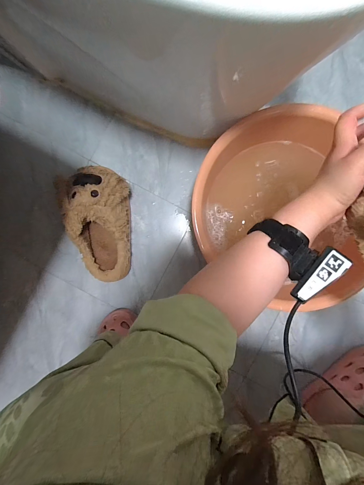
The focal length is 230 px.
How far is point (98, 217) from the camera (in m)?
0.477
